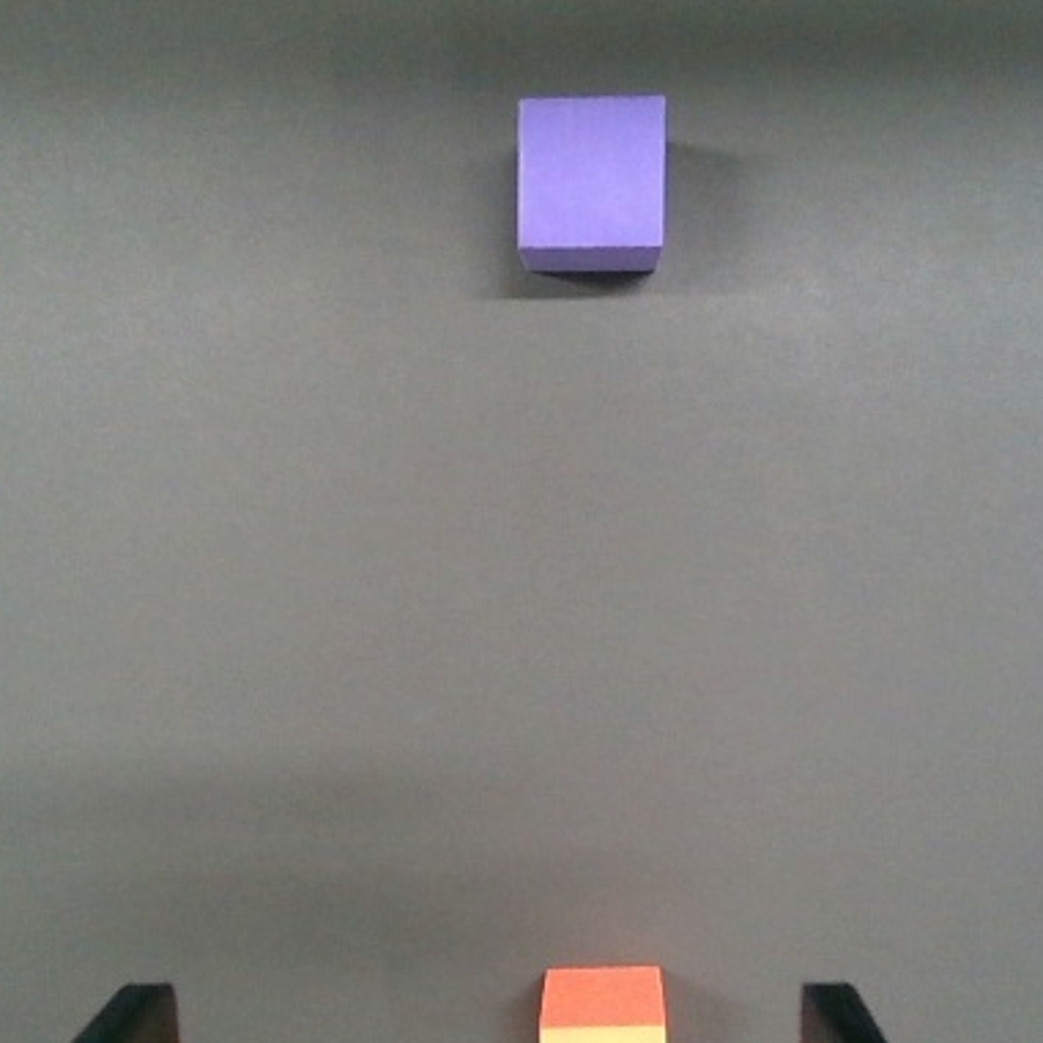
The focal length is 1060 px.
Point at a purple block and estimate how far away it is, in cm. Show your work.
Position in the image: (589, 149)
Edge pixels: (518, 184), (663, 184)
Apparent size = 663 - 518 = 145 px
Actual size ≈ 6.2 cm
Depth = focal length · actual size / apparent size = 1060 · 6.2 / 145 = 45.3 cm
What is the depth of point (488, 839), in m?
0.548
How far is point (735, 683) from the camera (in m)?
0.528
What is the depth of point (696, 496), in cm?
51.4
